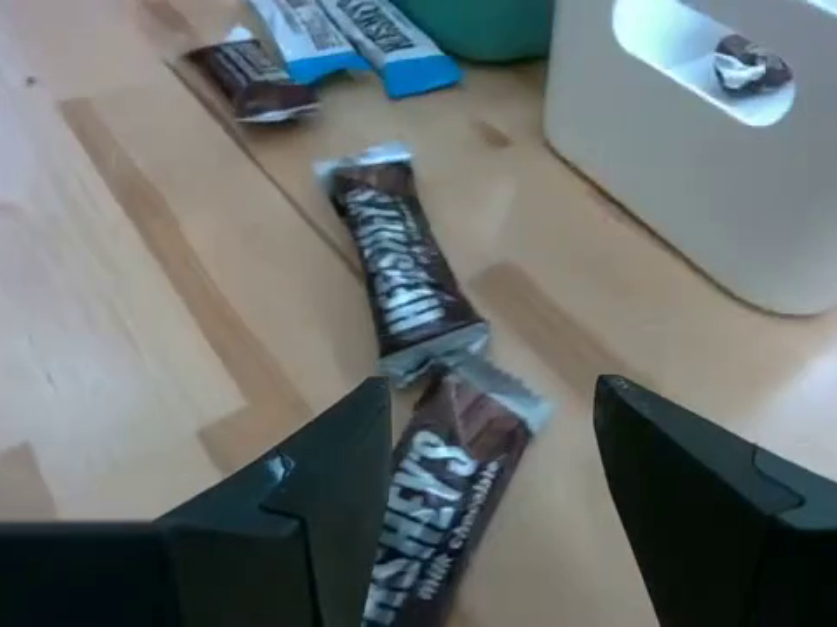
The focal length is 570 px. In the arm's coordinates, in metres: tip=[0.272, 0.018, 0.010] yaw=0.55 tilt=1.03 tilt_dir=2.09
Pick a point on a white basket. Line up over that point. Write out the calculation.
White basket: at (773, 157)
Spot straight below the gripper: (499, 452)
Gap right in the image ≈ 0.069 m
Gap up in the image ≈ 0.066 m
Image right, in the arm's axes = (cos(yaw), sin(yaw)) = (cos(0.55), sin(0.55)) = (0.853, 0.523)
Image up, in the arm's axes = (-sin(yaw), cos(yaw)) = (-0.523, 0.853)
Move = gap right × image right + gap up × image up = 0.069 × (0.853, 0.523) + 0.066 × (-0.523, 0.853) = (0.024, 0.092) m
New position = tip + move = (0.272, 0.018) + (0.024, 0.092) = (0.296, 0.110) m
Length of the move = √(0.024² + 0.092²) = 0.095 m
Lined up before the move (within 0.02 m)? 0.095 ≥ 0.02, so no
